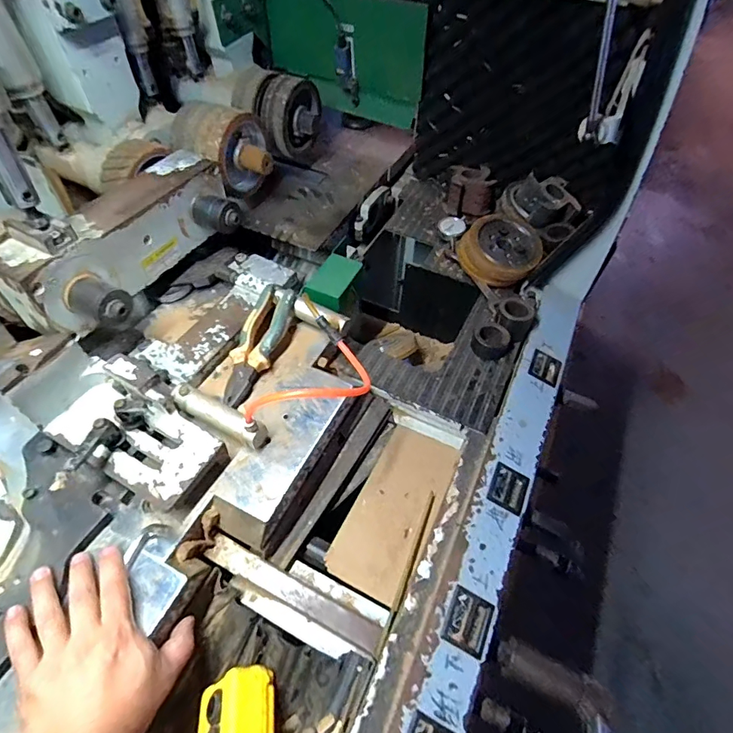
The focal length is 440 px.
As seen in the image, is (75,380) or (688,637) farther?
(688,637)

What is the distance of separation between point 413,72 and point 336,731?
1.014m

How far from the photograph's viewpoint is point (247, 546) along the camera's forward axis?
0.534 meters

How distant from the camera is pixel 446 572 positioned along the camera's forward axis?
0.509 meters

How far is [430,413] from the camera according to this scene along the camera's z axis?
0.641 m

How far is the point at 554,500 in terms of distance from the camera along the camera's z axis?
1.365 m

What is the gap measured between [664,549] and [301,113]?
6.216 ft

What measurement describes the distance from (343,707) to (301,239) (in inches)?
26.21

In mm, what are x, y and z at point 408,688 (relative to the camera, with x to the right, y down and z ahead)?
(42, 318, 444)

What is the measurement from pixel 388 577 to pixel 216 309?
0.436 metres

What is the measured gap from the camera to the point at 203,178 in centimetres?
64.9

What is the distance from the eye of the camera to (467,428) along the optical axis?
0.631m

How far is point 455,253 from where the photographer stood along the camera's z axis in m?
0.854

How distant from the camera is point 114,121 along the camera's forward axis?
689mm

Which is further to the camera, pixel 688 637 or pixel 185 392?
pixel 688 637

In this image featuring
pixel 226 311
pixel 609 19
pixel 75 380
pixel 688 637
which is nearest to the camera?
pixel 609 19

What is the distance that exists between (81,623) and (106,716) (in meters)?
0.085

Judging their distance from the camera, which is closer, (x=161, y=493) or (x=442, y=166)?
(x=161, y=493)

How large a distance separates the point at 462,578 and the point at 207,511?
30.0cm

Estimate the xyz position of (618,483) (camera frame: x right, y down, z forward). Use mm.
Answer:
(853, 393, 1496)

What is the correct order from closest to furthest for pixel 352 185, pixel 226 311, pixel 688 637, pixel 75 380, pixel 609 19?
pixel 609 19 → pixel 75 380 → pixel 226 311 → pixel 352 185 → pixel 688 637

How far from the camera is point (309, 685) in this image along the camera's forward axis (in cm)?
47.4

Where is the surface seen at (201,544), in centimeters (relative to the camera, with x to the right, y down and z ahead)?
(-19.2, 20.6, 52.2)
